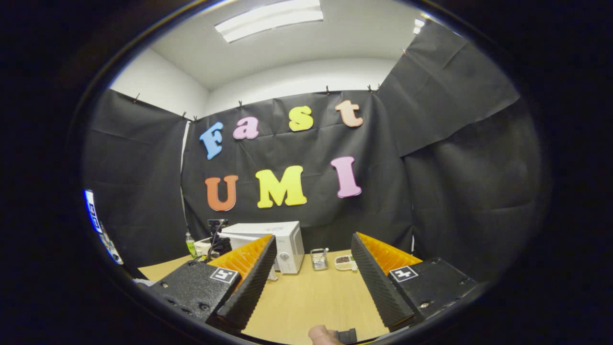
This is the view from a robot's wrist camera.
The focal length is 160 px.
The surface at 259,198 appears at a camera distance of 103.1 centimeters.
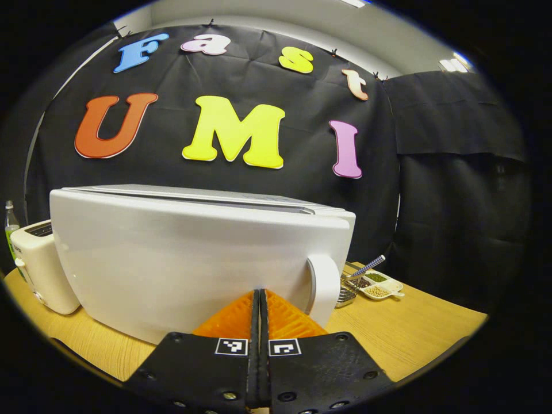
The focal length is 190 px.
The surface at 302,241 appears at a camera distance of 15.0 centimeters.
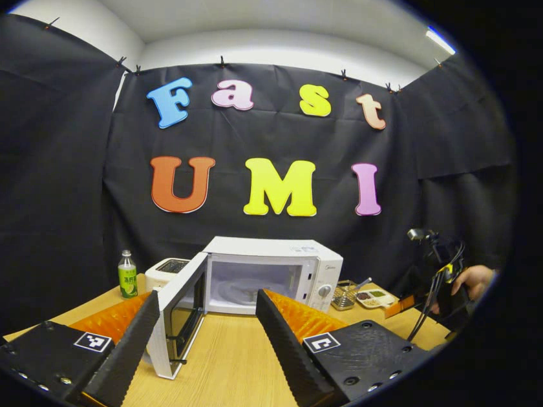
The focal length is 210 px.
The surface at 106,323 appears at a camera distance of 6.6 centimeters.
